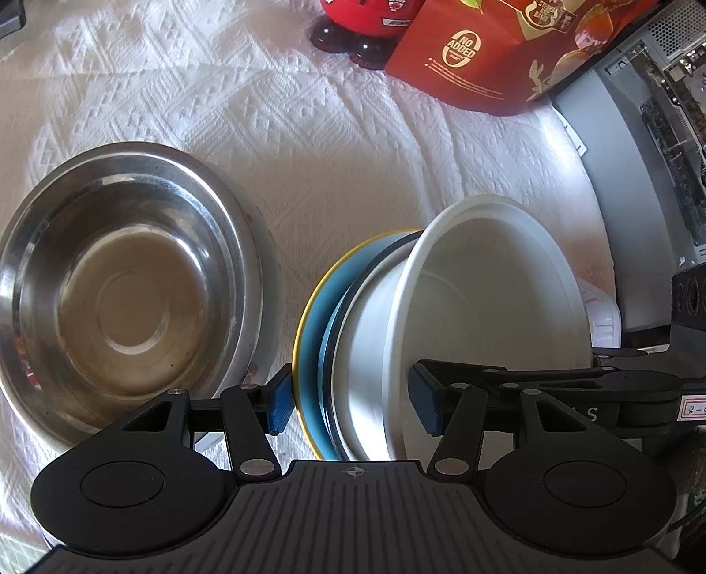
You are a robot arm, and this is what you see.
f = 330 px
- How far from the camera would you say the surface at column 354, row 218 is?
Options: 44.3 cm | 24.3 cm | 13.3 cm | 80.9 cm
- 24.3 cm
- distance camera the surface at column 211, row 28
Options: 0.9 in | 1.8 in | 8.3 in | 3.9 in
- 8.3 in
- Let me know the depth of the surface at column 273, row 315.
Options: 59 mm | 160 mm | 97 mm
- 160 mm
